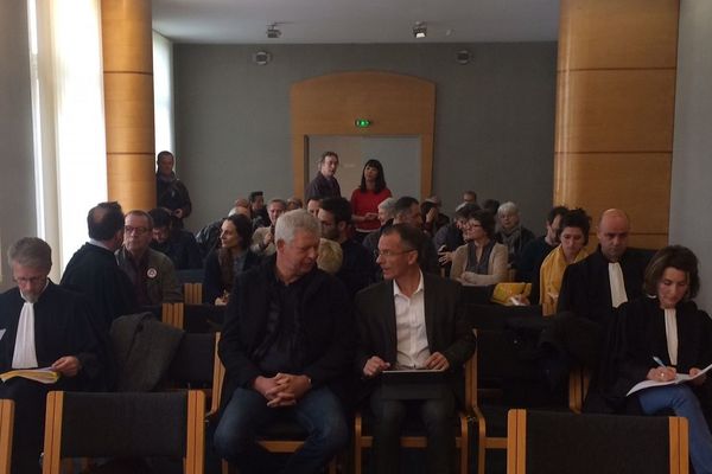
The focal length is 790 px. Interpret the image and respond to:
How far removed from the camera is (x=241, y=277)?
378 cm

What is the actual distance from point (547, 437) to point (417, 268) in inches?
58.7

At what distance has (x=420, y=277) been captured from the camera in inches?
153

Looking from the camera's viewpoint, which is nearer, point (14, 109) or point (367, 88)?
point (14, 109)

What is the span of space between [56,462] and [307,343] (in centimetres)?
126

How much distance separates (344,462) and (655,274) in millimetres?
1730

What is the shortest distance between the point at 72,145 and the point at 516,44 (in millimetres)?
8169

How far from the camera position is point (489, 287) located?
5.52 m

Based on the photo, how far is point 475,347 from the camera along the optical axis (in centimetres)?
382

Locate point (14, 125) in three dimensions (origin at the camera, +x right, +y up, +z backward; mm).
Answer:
(-2568, 844, -5930)

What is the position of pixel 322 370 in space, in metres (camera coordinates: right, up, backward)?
(-0.16, -0.62, -3.64)

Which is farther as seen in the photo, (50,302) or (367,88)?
(367,88)

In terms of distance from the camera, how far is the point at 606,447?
253 centimetres

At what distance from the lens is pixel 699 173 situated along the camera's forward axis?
6.96 meters

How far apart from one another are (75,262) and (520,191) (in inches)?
389

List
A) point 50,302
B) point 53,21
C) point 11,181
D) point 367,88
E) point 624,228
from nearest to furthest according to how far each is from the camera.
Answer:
point 50,302 → point 624,228 → point 11,181 → point 53,21 → point 367,88

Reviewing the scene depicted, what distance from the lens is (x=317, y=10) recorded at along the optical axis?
10281 millimetres

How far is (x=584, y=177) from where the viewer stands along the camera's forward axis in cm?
788

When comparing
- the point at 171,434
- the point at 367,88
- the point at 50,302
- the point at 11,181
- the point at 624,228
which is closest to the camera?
the point at 171,434

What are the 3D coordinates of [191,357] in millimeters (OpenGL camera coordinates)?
(-850, -623, -4074)

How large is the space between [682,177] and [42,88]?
5.87 m

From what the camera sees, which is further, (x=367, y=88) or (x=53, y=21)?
(x=367, y=88)

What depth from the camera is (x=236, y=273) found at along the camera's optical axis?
219 inches
